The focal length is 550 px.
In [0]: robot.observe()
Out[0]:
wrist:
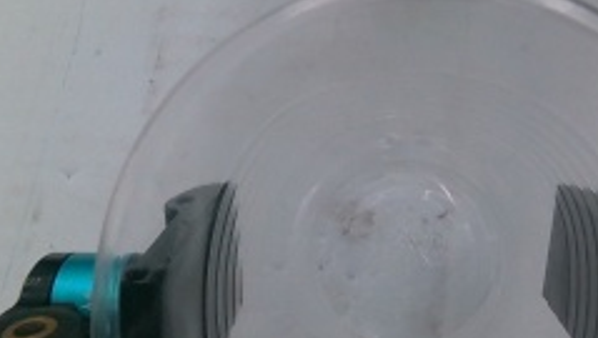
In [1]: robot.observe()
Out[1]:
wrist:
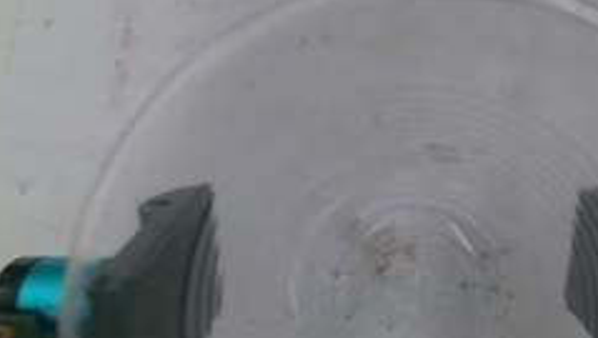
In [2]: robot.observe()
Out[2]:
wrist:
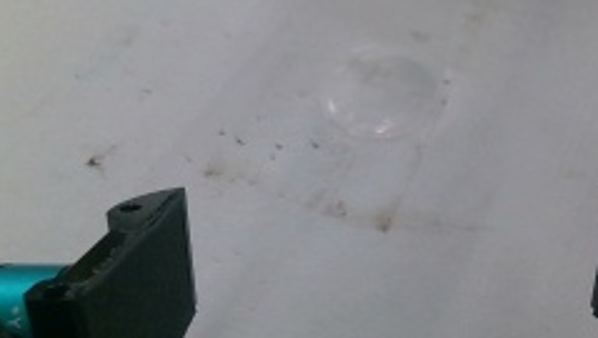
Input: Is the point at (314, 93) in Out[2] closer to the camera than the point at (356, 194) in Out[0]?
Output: no
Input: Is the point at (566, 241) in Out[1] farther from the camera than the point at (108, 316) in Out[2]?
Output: yes
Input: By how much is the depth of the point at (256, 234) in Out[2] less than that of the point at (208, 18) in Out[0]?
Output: 39 mm
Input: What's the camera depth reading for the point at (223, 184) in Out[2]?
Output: 206 mm
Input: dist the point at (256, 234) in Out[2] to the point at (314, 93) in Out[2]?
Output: 69 mm
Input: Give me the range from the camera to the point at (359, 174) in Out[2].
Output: 197 mm
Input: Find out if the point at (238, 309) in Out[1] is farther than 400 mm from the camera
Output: no
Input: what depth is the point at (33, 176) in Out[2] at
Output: 225 mm
